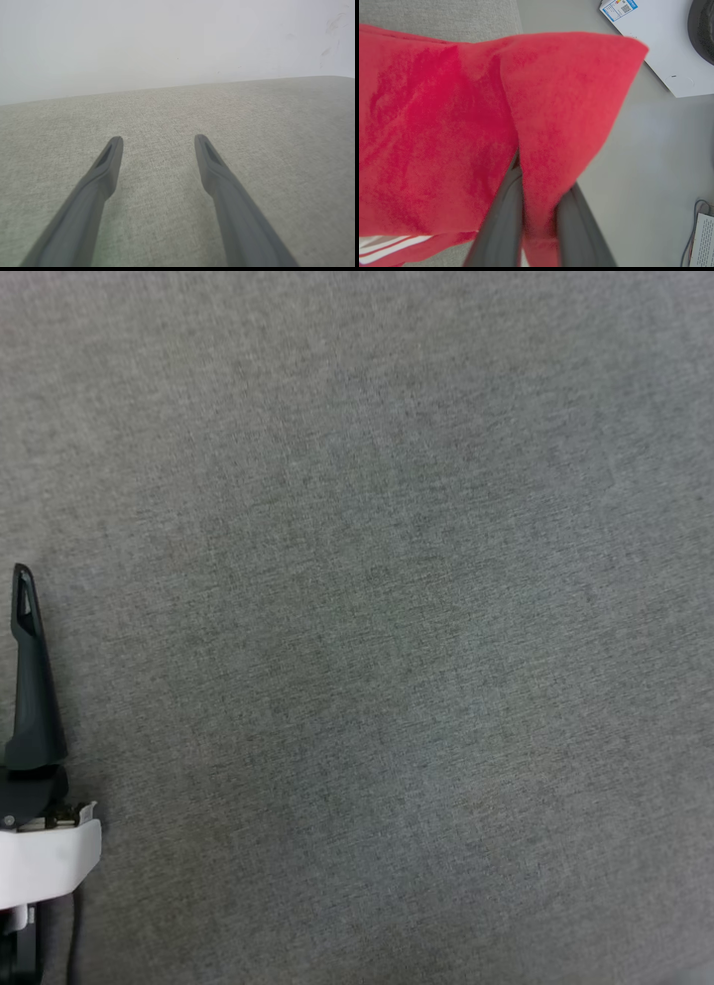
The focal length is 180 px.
Q1. From the camera's point of view, is the spot at <294, 114> or the white wall at <153, 41> farther away?
1) the white wall at <153, 41> 2) the spot at <294, 114>
A1. 1

Q2. From the camera's point of view, is the spot at <340, 156> or the spot at <152, 28> farther away?
1) the spot at <152, 28> 2) the spot at <340, 156>
A2. 1

Q3. From the camera's point of view, is the spot at <348, 84> or the spot at <89, 227> farther away?
1) the spot at <89, 227> 2) the spot at <348, 84>
A3. 2

Q4. From the camera's point of view, is the spot at <187, 54> or the spot at <294, 223> farther away?
1) the spot at <294, 223> 2) the spot at <187, 54>
A4. 2

Q5. how far apart the spot at <89, 227> and the white wall at <153, 41>
1) 42 centimetres 2) 24 centimetres 3) 14 centimetres
A5. 1

Q6. If I drew a straight line from the spot at <152, 28> to the spot at <348, 84>, how long would it be?
1) 42 centimetres 2) 71 centimetres
A6. 1

Q7. Give the 3D distance separating the spot at <294, 114> and the spot at <187, 54>.
1) 15 centimetres 2) 31 centimetres 3) 68 centimetres
A7. 2

Q8. From the spot at <340, 156>, how far is the spot at <294, 223>?
1) 46 centimetres 2) 21 centimetres 3) 100 centimetres 4) 9 centimetres
A8. 4

